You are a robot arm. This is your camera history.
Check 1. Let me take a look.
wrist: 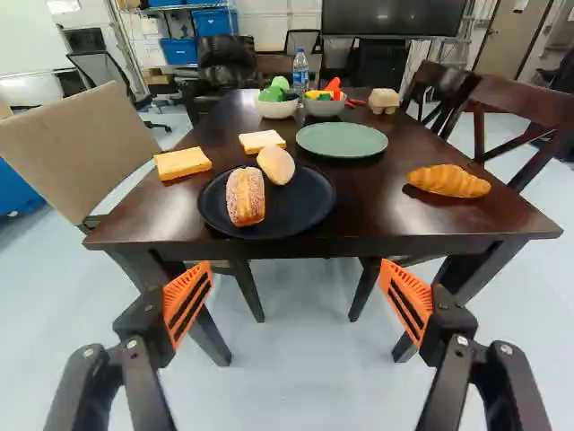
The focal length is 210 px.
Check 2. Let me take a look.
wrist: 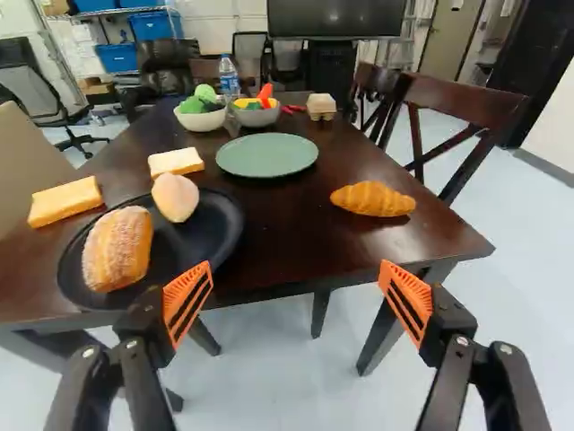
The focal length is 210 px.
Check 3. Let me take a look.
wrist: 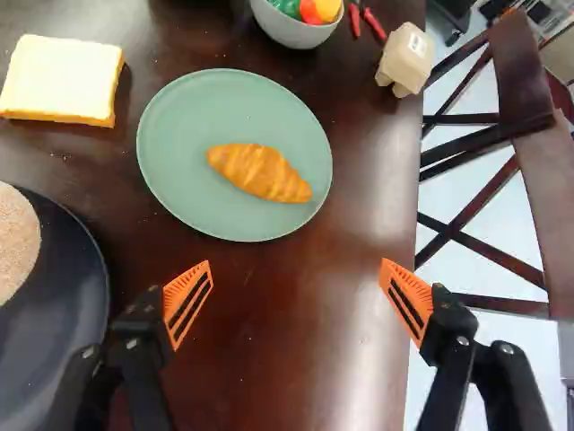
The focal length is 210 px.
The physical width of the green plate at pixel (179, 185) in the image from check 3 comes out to 25.6 cm.
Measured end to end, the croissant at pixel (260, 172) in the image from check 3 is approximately 14.1 cm.
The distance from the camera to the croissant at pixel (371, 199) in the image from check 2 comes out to 35.1 cm.
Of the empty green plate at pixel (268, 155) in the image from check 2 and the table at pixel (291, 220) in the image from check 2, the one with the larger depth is the empty green plate.
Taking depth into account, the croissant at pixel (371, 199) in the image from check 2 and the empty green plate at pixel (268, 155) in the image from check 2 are 29.9 cm apart.
